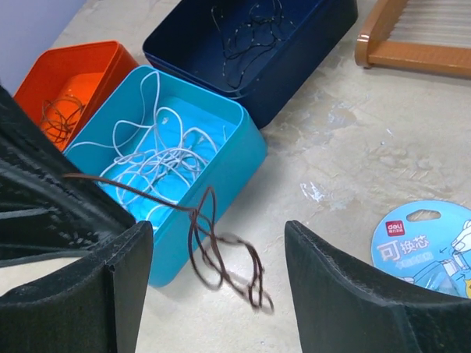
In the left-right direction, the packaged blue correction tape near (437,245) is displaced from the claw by 15.5 centimetres right.
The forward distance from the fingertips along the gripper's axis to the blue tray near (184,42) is 34.7 centimetres.
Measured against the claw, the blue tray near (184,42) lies left.
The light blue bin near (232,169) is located 16.0 centimetres from the end effector's fingertips.
